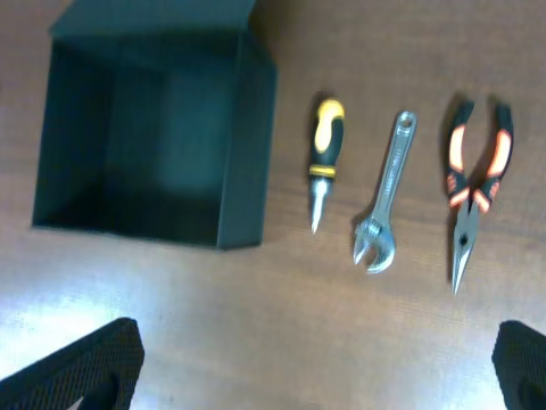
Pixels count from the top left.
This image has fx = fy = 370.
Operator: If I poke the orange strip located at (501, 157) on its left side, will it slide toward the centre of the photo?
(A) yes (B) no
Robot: (B) no
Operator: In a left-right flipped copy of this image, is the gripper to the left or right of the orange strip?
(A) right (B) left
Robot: (A) right
